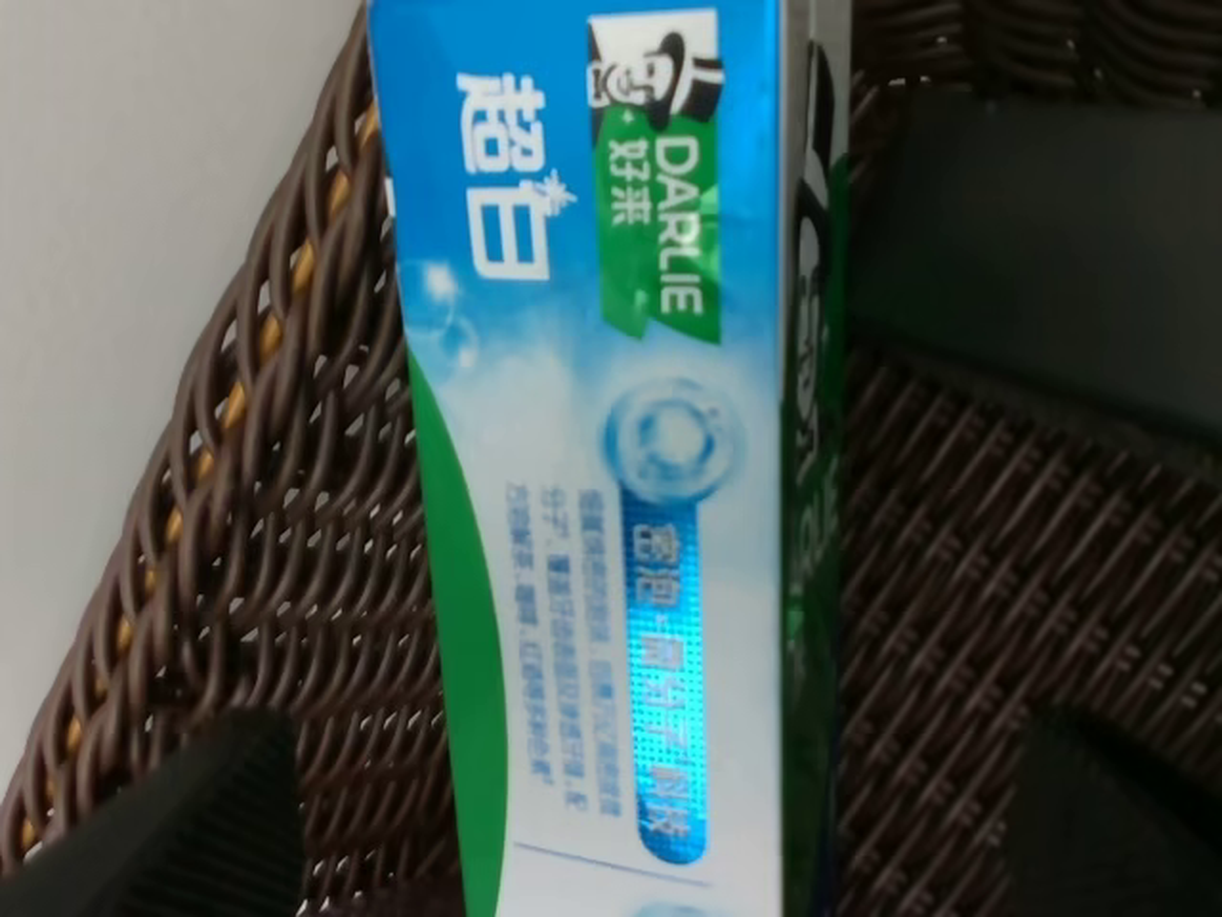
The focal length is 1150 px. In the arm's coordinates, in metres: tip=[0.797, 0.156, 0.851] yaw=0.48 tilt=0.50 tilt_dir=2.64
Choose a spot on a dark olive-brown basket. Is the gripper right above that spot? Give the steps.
Dark olive-brown basket: at (249, 537)
Spot straight below the gripper: (671, 736)
Error right in the picture: about -0.076 m
Error up in the picture: about 0.020 m
Picture right, in the arm's axes = (cos(yaw), sin(yaw)) = (cos(0.48), sin(0.48)) = (0.887, 0.462)
Picture up, in the arm's axes = (-sin(yaw), cos(yaw)) = (-0.462, 0.887)
Move = error right * picture right + error up * picture up = -0.076 * (0.887, 0.462) + 0.020 * (-0.462, 0.887) = (-0.077, -0.017) m
Target = tip + move = (0.797, 0.156) + (-0.077, -0.017) = (0.720, 0.139) m
Length of the move = sqrt((-0.077)^2 + (-0.017)^2) = 0.079 m
Lined up (within 0.02 m)? 0.079 >= 0.02, so no
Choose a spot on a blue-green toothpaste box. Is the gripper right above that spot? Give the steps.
Blue-green toothpaste box: at (611, 438)
Spot straight below the gripper: (671, 736)
Error right in the picture: about -0.004 m
Error up in the picture: about 0.034 m
Picture right, in the arm's axes = (cos(yaw), sin(yaw)) = (cos(0.48), sin(0.48)) = (0.887, 0.462)
Picture up, in the arm's axes = (-sin(yaw), cos(yaw)) = (-0.462, 0.887)
Move = error right * picture right + error up * picture up = -0.004 * (0.887, 0.462) + 0.034 * (-0.462, 0.887) = (-0.019, 0.028) m
Target = tip + move = (0.797, 0.156) + (-0.019, 0.028) = (0.778, 0.184) m
Length of the move = sqrt((-0.019)^2 + 0.028^2) = 0.034 m
Lined up (within 0.02 m)? 0.034 >= 0.02, so no
